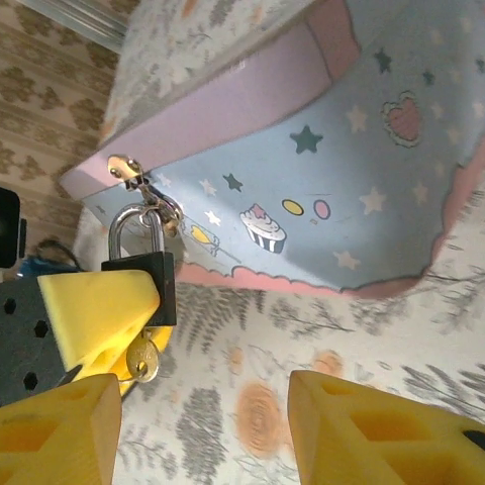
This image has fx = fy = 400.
Horizontally, is the gripper on the left of the small black padlock at (166, 271)? Answer in JSON.
=> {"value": false}
Which direction, right or left, takes the gripper closer to the brass key at (139, 360)? Answer in JSON.
=> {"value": "left"}
If someone slid the small black padlock at (166, 271) over to the brass key at (139, 360), would it travel up or down in the frame? Answer in JSON.
=> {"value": "down"}
